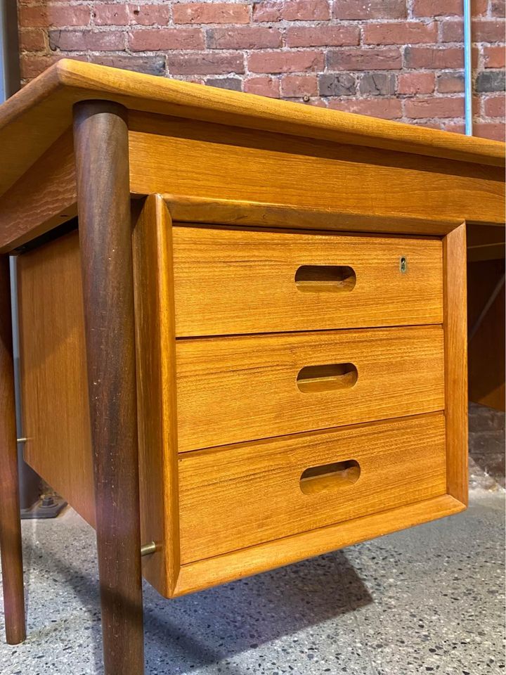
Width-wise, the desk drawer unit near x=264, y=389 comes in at 18.3 in.
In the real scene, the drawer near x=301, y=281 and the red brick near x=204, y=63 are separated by 40.1 in, point to point.
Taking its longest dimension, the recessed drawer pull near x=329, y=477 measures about 3.5 in.
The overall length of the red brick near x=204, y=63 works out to 7.2 in.
